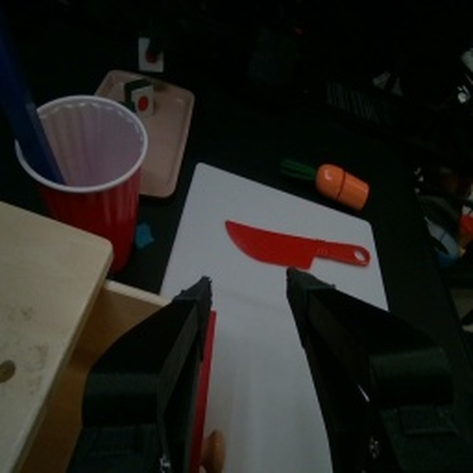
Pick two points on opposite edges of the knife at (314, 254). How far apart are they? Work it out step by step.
Actual size: about 15.6 cm
Edge pixels: (232, 238), (366, 264)
Size in pixels = sqrt((366 - 232)^2 + (264 - 238)^2) = 136 px
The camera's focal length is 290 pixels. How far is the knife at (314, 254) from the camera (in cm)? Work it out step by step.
Depth = focal length * actual size / size in pixels = 290 * 15.6 / 136 = 33.3 cm
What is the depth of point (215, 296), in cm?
26.5
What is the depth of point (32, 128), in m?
0.174
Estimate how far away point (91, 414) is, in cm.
6.9
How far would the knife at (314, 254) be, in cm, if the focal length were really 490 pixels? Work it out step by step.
Depth = focal length * actual size / size in pixels = 490 * 15.6 / 136 = 56.2 cm
